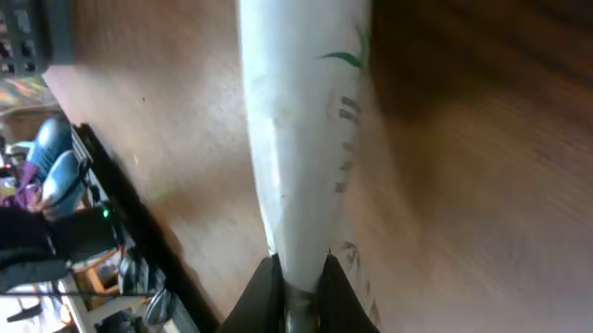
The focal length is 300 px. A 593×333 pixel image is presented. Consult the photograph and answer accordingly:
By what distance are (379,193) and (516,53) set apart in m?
0.07

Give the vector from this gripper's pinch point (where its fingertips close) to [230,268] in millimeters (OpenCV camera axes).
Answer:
(-57, 58, 174)

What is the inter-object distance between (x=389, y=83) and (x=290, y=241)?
3.25 inches

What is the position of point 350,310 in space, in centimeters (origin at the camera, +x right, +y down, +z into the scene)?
(1.2, 3.0, 6.2)

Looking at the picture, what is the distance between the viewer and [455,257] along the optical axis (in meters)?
0.12

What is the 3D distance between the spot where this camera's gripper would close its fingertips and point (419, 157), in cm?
7.2

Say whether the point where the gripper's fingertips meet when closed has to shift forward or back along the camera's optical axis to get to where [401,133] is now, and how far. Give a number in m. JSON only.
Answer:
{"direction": "forward", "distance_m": 0.033}

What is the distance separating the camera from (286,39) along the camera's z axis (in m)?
0.09

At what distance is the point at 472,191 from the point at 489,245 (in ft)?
0.07

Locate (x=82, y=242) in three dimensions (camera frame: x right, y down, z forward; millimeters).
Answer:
(-252, 92, 354)

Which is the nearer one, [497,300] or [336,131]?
[336,131]

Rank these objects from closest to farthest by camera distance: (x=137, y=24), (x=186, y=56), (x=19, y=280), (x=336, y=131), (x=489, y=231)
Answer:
(x=336, y=131) < (x=489, y=231) < (x=186, y=56) < (x=137, y=24) < (x=19, y=280)

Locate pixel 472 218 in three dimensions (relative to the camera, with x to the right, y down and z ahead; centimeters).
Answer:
(7.0, 2.1, 11.7)

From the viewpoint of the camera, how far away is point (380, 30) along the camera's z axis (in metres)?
0.12

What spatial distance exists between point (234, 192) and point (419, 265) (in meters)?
0.14

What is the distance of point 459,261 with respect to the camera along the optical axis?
0.12 m

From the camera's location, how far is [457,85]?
109 millimetres

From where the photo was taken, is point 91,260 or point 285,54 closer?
point 285,54

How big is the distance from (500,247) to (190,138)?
231 millimetres

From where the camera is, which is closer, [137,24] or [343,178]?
[343,178]

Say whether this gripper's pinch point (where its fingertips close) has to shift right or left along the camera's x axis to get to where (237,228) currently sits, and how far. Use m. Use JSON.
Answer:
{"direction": "left", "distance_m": 0.045}

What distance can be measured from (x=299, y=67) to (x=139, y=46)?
0.881ft

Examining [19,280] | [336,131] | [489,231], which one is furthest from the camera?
[19,280]

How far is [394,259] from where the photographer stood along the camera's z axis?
5.73 inches

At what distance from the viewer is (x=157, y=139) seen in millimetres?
311

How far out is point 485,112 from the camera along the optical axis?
0.10m

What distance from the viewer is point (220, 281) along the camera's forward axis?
28.8 cm
